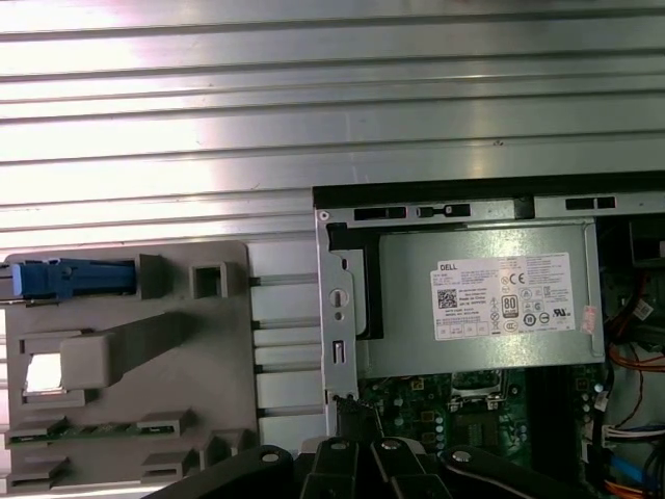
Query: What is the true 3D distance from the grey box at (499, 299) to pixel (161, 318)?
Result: I get 0.258 m.
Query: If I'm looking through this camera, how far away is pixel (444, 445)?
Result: Looks like 0.354 m.
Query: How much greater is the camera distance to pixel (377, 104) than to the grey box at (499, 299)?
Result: It's 0.162 m farther away.
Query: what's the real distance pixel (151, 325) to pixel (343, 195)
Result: roughly 0.194 m
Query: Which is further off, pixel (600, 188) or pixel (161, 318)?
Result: pixel (161, 318)
